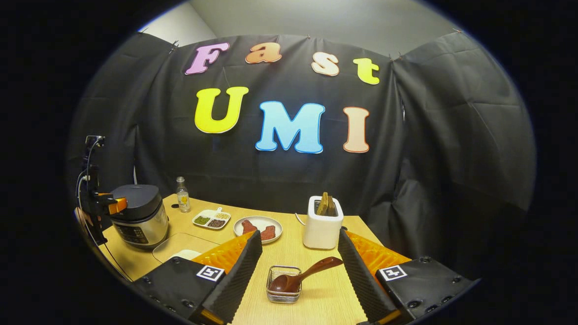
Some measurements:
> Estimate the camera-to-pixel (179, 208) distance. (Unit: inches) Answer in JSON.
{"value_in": 24}
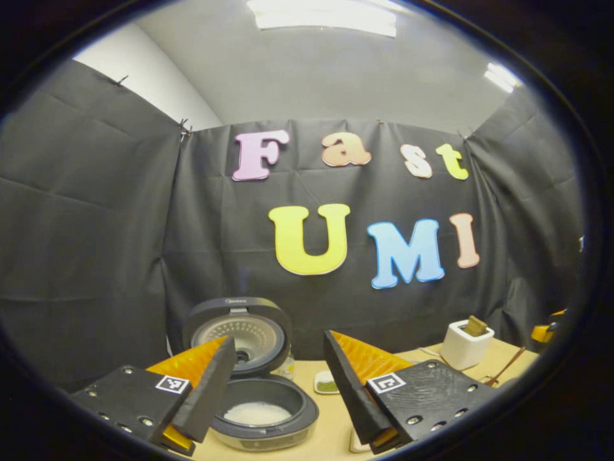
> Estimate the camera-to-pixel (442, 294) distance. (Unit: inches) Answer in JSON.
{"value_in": 31}
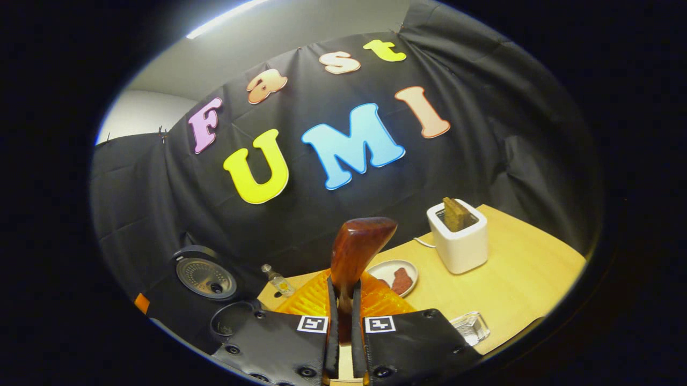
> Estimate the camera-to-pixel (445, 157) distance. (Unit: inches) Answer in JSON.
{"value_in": 27}
